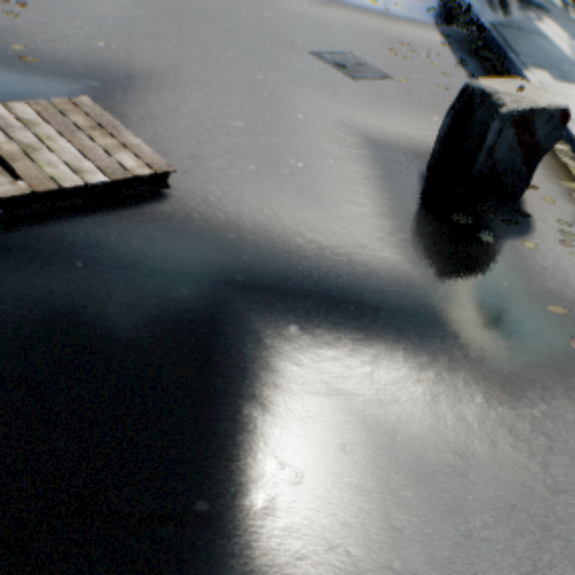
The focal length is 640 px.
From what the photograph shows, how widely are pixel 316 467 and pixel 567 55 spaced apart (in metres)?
10.1

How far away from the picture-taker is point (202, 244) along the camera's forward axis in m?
4.60

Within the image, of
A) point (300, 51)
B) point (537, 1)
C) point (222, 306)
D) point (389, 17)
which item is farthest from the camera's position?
point (537, 1)

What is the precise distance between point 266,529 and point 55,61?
5629mm

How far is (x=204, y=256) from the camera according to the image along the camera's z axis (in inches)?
176

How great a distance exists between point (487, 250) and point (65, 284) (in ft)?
10.9

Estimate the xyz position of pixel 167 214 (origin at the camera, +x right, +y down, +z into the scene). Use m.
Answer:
(-0.86, -0.48, 4.84)

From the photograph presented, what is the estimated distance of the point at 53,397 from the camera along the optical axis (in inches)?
124

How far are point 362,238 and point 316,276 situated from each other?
768mm

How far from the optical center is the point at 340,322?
13.6 feet

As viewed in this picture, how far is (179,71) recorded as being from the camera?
7.34m

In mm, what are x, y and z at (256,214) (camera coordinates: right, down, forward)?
(-237, -508, 5118)

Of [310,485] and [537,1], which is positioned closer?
[310,485]

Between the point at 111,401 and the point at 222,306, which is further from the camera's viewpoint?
the point at 222,306

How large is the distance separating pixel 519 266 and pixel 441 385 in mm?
1896

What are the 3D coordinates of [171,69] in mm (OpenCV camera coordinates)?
(-1210, -2183, 7335)

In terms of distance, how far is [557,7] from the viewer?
48.1 feet

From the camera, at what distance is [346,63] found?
8882mm

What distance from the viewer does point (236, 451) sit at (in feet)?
10.1

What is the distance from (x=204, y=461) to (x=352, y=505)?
0.74m

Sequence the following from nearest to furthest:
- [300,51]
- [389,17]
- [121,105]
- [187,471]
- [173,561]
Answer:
[173,561] < [187,471] < [121,105] < [300,51] < [389,17]

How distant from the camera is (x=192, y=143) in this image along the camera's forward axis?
5922mm

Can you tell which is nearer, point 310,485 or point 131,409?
point 310,485
